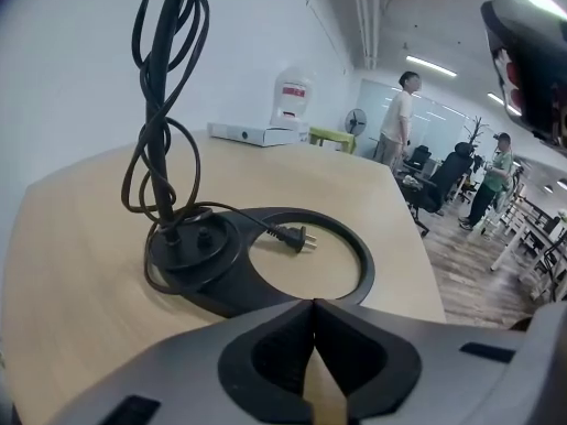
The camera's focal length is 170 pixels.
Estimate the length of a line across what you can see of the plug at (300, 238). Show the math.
True span: about 4.3 cm
Opposite edges: (281, 226), (315, 248)
Span in the image = sqrt((315 - 281)^2 + (248 - 226)^2) = 40 px
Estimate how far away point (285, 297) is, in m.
0.11
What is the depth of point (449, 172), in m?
1.34
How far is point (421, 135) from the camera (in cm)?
387.3
